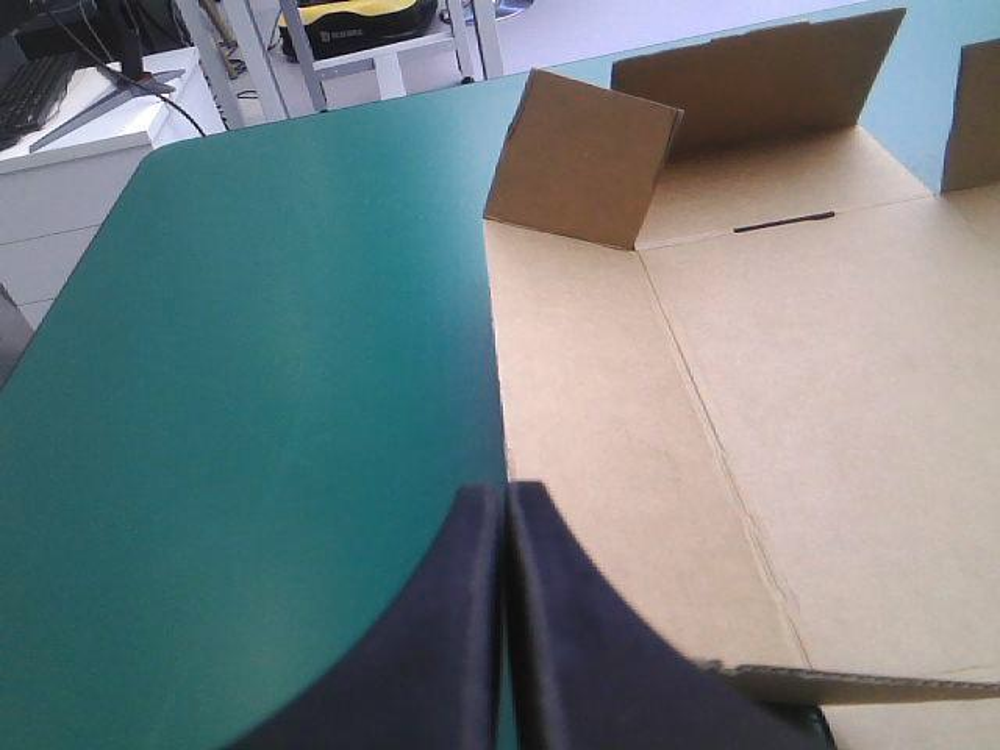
Along the approach direction, how far is the box seen at (747, 328) past the fingertips?
approx. 10.9 in
to reach the box seen at (747, 328) do the jaws go right?
yes
